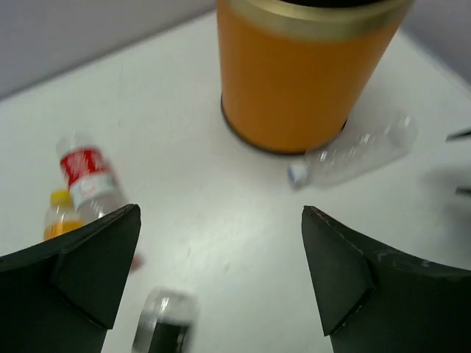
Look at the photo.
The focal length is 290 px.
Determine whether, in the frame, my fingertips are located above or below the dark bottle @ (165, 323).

Above

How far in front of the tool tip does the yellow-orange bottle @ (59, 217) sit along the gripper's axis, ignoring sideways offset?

About 14.0 centimeters

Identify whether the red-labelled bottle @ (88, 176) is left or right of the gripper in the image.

Left

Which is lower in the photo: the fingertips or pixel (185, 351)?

Pixel (185, 351)

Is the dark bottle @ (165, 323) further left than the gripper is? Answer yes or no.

Yes

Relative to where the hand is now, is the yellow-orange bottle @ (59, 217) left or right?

Left

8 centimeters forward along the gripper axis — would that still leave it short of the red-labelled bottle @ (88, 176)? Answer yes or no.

Yes

